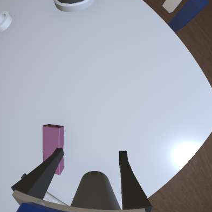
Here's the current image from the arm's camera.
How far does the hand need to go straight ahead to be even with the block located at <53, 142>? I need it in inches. 1.1 in
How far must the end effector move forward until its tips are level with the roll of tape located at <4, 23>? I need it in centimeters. 8.5 cm
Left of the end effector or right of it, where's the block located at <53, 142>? Left
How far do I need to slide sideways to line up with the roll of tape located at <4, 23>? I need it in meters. Left: 0.211 m
